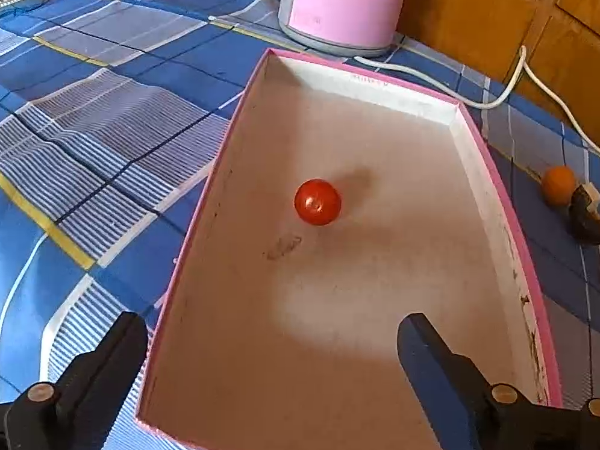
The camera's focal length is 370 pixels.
Suppose the robot wants the blue checked cloth at pixel <51, 143> dead centre in its view. Should it rotate the camera left or right?
left
Which way should the blue checked cloth at pixel <51, 143> slide to get farther from the centre of the photo, right or left?
left
